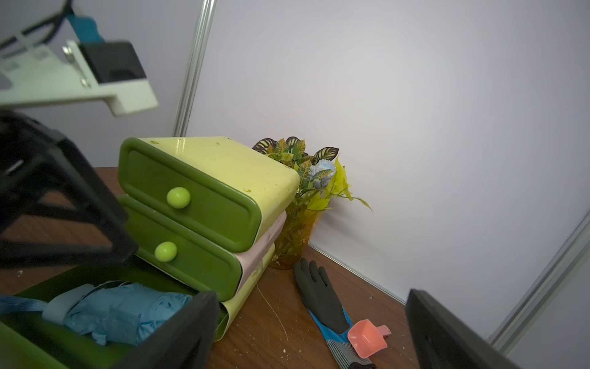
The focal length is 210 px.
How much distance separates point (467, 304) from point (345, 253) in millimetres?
335

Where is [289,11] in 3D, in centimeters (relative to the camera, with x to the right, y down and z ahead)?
(-4.3, -48.7, 62.0)

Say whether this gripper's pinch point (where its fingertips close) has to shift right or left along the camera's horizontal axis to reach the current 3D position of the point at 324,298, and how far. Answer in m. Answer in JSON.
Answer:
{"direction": "right", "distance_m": 0.049}

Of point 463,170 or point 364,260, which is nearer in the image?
point 463,170

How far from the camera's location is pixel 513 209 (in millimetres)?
505

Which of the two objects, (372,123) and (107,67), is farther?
(372,123)

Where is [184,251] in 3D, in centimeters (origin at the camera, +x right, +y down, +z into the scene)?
(-16.1, 8.4, 28.1)

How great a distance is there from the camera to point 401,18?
20.87 inches

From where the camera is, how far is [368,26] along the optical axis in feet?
1.825

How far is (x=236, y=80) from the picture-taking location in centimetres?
70.7

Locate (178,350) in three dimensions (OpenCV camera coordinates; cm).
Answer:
(-4.4, 5.4, 7.3)

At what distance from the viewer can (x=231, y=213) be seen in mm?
262

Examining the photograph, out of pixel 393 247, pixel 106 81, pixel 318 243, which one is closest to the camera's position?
pixel 106 81

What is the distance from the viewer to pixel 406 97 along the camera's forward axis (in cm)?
55.2

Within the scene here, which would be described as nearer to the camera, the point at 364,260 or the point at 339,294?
the point at 339,294

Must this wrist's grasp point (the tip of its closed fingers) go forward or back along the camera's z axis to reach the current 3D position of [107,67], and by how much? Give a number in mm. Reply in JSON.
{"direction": "forward", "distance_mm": 64}

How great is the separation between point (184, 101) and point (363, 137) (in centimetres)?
65.9

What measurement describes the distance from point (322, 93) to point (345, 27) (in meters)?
0.170

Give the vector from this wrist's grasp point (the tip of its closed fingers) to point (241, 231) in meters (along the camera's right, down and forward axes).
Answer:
(-0.080, 0.004, 0.170)

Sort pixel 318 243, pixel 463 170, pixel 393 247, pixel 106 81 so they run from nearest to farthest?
pixel 106 81, pixel 463 170, pixel 393 247, pixel 318 243

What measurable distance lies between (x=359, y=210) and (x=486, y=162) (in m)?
0.330

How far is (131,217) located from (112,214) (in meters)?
0.162

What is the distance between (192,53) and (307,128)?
491 mm

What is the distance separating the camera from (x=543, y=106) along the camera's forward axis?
1.538ft

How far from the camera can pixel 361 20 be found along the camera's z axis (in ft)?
1.835

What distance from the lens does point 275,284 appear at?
477 millimetres

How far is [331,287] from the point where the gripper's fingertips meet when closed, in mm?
458
